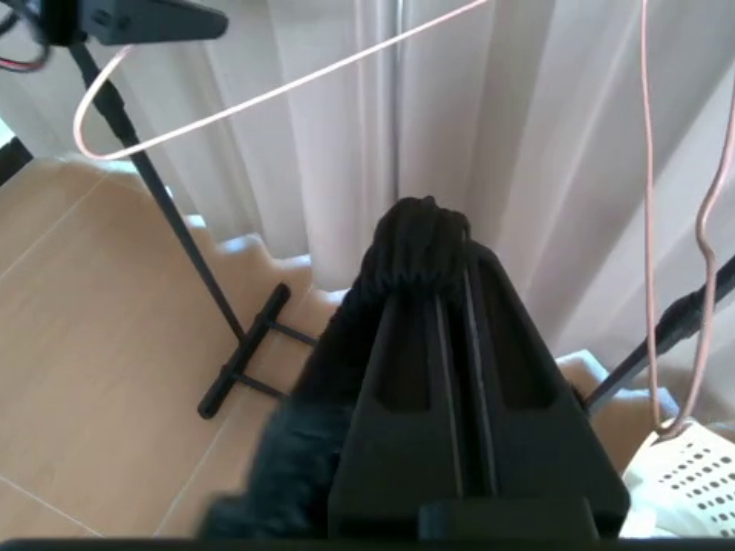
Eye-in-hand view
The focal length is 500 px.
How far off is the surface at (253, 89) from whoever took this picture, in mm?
944
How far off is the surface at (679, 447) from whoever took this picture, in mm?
899
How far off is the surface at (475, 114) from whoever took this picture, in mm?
804
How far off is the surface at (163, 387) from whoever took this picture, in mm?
1314
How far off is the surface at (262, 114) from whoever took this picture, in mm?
991
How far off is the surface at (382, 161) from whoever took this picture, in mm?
891
